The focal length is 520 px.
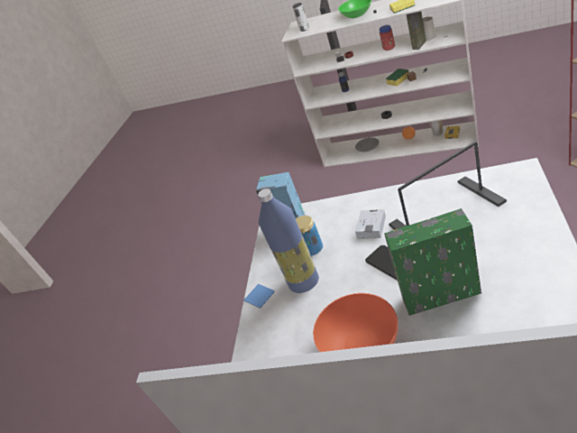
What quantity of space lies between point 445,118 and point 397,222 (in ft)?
5.144

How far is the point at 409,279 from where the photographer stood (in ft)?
3.751

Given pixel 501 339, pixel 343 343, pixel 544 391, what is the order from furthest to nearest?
pixel 343 343 > pixel 544 391 > pixel 501 339

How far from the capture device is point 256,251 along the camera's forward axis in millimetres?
1570

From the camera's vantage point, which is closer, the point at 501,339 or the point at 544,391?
the point at 501,339

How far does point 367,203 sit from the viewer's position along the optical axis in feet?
5.159

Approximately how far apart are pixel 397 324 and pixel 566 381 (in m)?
0.380

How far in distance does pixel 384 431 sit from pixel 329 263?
0.547 m

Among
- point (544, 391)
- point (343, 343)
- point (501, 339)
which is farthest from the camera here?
point (343, 343)

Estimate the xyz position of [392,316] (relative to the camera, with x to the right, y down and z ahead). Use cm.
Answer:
(23.5, 22.4, 117.4)

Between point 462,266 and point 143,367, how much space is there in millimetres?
1784

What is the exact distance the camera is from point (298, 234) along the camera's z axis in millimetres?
1291

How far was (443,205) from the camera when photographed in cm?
146.2

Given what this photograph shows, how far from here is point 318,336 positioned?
119.6cm

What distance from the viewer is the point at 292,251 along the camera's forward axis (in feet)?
4.234

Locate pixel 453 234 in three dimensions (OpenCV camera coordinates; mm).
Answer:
(341, 38, 1079)

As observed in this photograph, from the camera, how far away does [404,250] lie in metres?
1.089

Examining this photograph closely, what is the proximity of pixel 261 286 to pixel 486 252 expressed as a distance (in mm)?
595

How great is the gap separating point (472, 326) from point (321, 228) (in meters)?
0.551

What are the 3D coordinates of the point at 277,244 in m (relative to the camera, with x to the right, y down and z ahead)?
(-0.027, 0.067, 1.273)

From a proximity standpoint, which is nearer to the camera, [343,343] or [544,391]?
[544,391]

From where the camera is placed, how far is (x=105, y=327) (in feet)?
8.994

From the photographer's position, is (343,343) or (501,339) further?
(343,343)
